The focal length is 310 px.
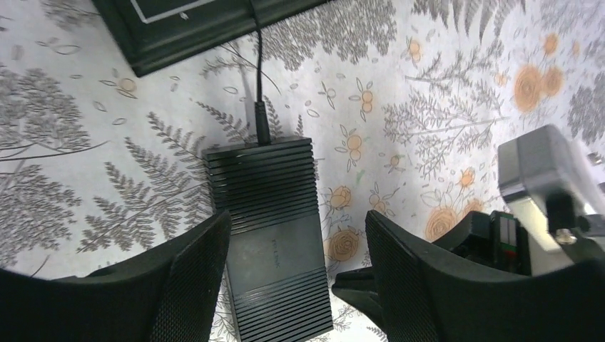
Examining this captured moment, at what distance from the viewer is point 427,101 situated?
262 millimetres

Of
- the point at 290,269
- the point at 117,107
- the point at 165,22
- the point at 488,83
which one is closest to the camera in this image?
the point at 165,22

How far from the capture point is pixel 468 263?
81 millimetres

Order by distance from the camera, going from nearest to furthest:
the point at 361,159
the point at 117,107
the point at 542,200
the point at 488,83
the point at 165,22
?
1. the point at 542,200
2. the point at 165,22
3. the point at 117,107
4. the point at 361,159
5. the point at 488,83

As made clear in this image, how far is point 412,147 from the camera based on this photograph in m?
0.26

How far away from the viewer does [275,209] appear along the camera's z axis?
7.50 inches

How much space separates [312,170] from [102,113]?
12.6cm

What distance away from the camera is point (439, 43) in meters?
0.26

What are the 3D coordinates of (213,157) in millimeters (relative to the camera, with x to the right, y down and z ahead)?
(-51, -9, 173)

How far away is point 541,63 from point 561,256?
0.28 metres

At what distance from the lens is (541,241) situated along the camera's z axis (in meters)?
0.12

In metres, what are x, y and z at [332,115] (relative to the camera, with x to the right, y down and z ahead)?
(0.021, -0.043, 0.228)

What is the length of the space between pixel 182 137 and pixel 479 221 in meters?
0.18

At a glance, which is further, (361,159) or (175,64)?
(361,159)

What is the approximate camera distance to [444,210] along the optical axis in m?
0.29

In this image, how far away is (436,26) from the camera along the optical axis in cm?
25.5

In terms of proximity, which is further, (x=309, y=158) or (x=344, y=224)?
(x=344, y=224)

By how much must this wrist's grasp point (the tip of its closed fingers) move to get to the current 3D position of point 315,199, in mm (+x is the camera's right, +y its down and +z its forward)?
(10, -2, 52)

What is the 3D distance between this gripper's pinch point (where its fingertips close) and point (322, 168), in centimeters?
8.6

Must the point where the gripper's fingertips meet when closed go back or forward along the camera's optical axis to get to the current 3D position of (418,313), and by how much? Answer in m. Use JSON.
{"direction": "back", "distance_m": 0.066}

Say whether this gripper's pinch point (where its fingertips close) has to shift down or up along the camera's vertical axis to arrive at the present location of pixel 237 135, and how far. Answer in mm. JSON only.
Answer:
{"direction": "up", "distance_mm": 44}

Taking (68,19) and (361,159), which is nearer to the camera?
(68,19)

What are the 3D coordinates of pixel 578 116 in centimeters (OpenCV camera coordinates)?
(31.8, -6.7, 35.2)

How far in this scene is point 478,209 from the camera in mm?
305

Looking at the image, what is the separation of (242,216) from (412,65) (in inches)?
7.18

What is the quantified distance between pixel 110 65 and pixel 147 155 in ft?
0.17

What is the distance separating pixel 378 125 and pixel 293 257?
0.402 ft
